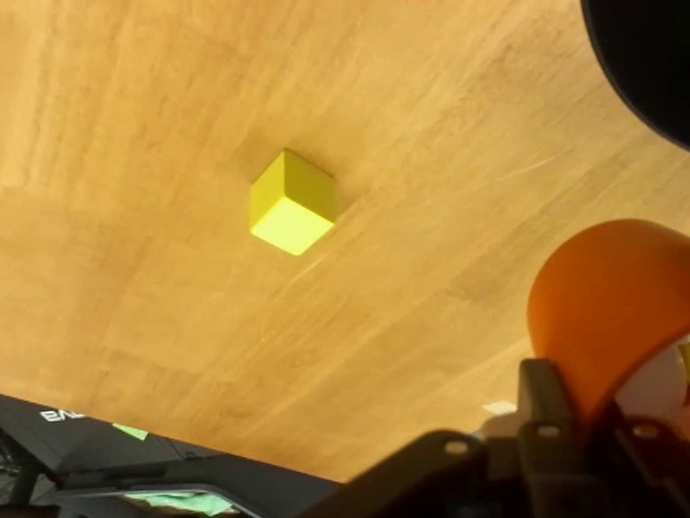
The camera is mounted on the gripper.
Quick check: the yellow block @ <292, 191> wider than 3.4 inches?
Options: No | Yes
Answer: No
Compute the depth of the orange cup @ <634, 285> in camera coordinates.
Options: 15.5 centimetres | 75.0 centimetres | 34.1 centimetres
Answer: 15.5 centimetres
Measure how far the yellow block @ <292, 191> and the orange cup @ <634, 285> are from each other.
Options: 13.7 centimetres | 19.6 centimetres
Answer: 19.6 centimetres
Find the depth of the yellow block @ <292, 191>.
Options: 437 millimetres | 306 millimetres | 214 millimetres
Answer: 306 millimetres
